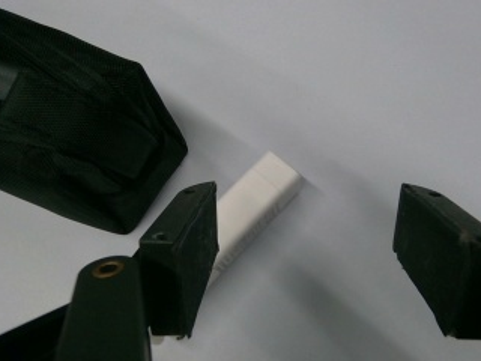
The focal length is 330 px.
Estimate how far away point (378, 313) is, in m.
0.138
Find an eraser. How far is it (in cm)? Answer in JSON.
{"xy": [251, 203], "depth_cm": 13.8}
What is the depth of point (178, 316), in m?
0.068
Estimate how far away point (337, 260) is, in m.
0.147
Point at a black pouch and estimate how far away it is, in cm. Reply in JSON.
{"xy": [69, 139], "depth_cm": 10.2}
